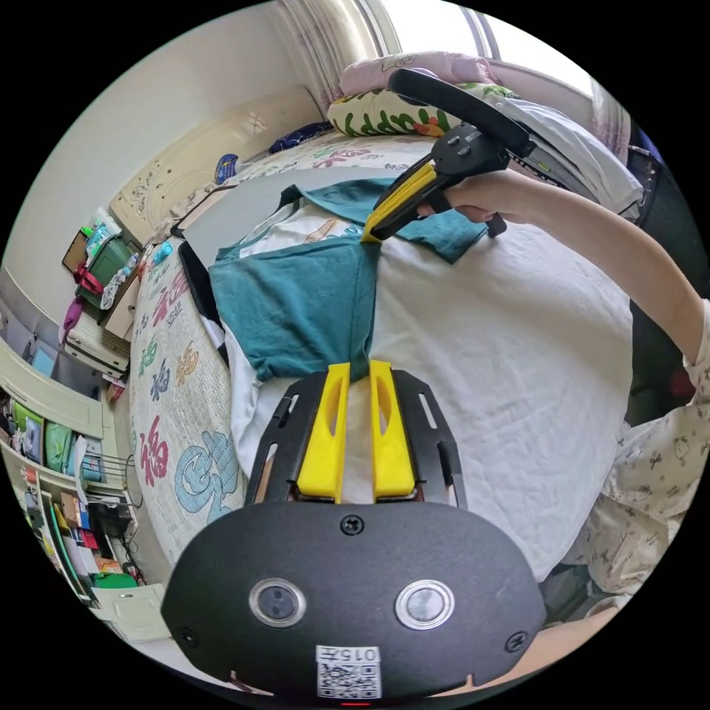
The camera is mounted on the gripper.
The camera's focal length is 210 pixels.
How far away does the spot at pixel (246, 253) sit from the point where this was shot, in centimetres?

56.2cm

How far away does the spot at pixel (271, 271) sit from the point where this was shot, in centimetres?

47.6cm

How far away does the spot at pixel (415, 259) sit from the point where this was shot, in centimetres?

38.8cm

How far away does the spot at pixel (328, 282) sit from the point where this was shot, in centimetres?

41.0cm

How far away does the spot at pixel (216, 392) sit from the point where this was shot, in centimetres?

40.3cm

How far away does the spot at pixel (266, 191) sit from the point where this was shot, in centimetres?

88.1cm

